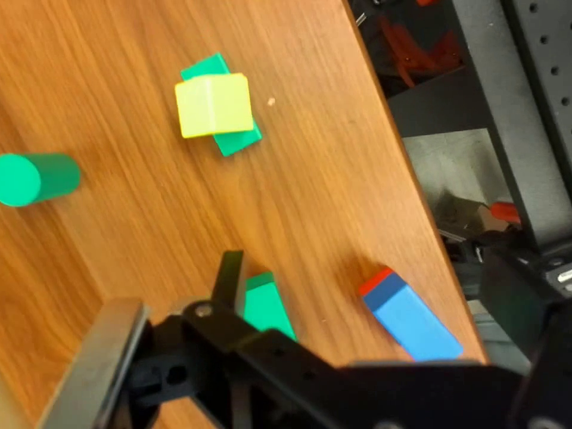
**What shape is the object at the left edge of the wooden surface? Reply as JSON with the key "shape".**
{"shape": "cylinder"}

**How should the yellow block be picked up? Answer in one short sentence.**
Grip it by its sides and lift it straight up so the green piece beneath it isn't knocked.

**What's the distance to the orange block at (375, 282) from the camera position?**
32.2 cm

**Is the blue block at (417, 322) out past 16 cm from the camera? Write 1 for yes and 0 for no.**
1

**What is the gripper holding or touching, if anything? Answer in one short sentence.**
It doesn't appear to be holding anything, though it partly hides a green block, and whether it touches that block isn't clear.

